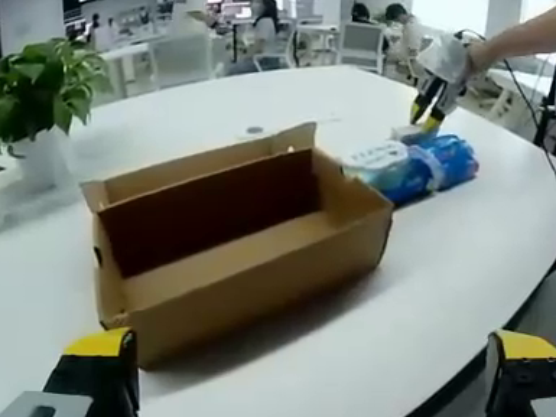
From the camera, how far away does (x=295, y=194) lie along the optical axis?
41.9cm

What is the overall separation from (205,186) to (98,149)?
47.8 centimetres

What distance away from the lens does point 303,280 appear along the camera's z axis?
282mm

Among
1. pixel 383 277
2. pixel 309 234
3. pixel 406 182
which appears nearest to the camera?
pixel 383 277

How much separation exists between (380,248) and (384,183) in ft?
0.389

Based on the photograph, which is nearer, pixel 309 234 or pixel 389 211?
pixel 389 211

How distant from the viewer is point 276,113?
0.760 meters

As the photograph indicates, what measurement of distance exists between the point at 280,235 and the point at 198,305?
0.594ft

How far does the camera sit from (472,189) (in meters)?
0.467

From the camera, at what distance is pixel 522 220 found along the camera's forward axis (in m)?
0.393

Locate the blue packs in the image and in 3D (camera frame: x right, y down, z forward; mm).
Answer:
[425, 168], at (228, -63, 435)

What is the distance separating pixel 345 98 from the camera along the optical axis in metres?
0.856

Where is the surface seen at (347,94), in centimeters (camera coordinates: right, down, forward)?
(21.2, -35.8, 89.5)

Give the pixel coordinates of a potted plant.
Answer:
(35, 95)

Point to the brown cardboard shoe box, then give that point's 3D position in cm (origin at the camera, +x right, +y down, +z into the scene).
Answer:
[239, 233], at (-5.1, 3.2, 40.1)

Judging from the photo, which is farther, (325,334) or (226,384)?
(325,334)

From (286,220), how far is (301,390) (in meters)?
0.235

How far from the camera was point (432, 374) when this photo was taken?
9.08 inches

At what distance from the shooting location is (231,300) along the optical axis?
0.247m

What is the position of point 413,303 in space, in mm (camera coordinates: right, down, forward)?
(146, 105, 299)
